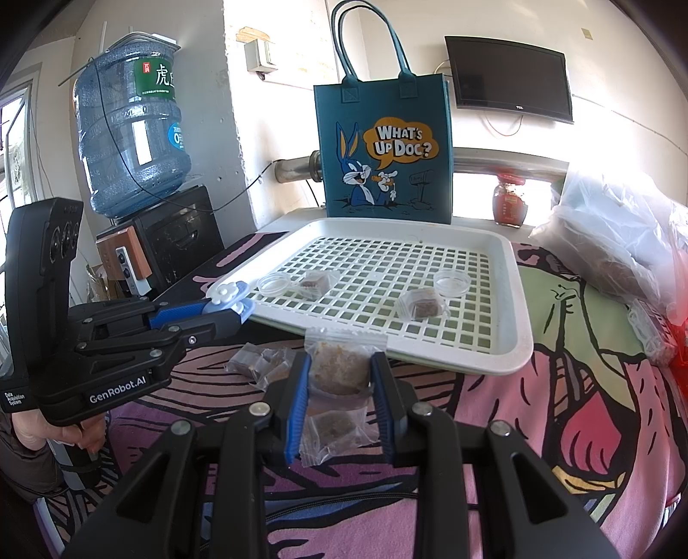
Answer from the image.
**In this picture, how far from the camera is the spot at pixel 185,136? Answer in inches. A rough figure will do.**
It's about 20 in away.

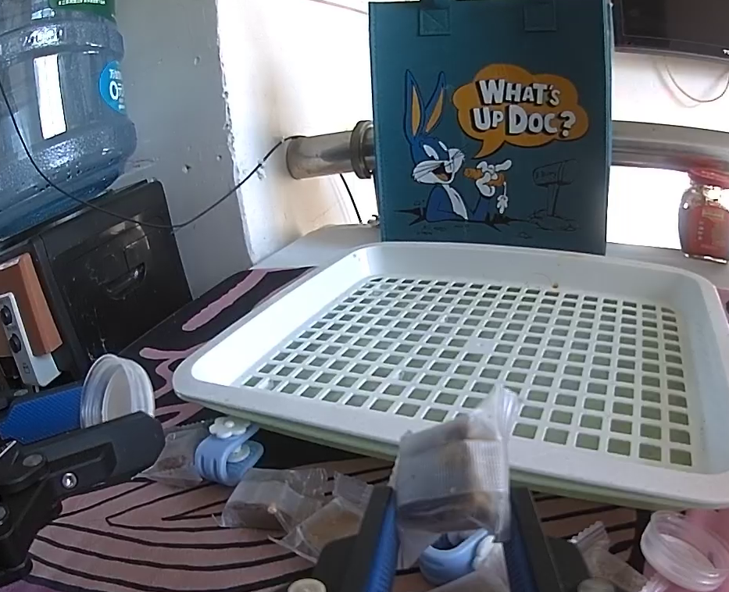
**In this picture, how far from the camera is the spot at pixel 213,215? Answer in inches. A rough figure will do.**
It's about 24 in away.

